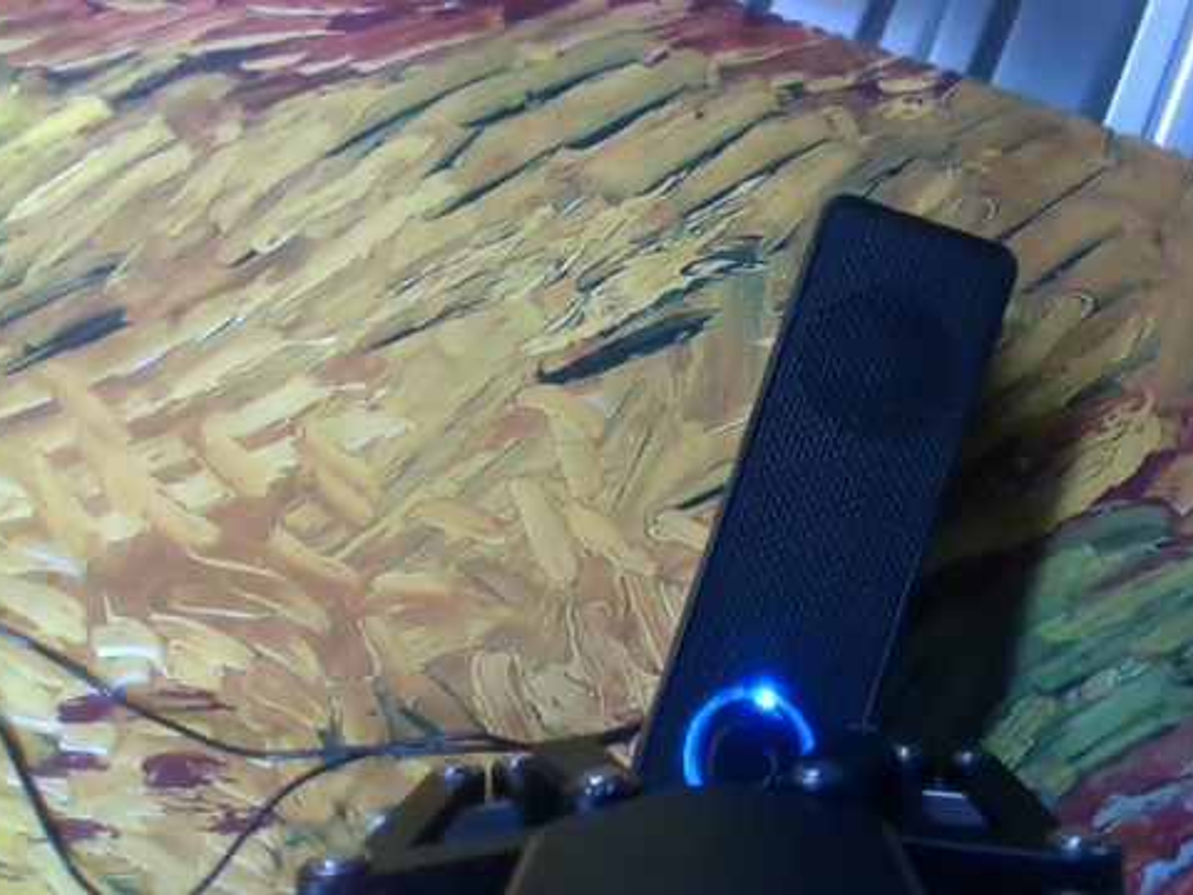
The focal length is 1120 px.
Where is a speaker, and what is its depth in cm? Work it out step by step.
Pixel: (903, 289)
Edge pixels: (730, 484), (923, 549)
Size in the image = √((923 − 730)² + (549 − 484)²) = 204 px
Physical size ≈ 5.6 cm
Distance from the camera = focal length × physical size ÷ size in the image = 1120 × 5.6 ÷ 204 = 30.7 cm
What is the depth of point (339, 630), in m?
0.378
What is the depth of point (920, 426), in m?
0.311
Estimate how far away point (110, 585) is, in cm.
38.8
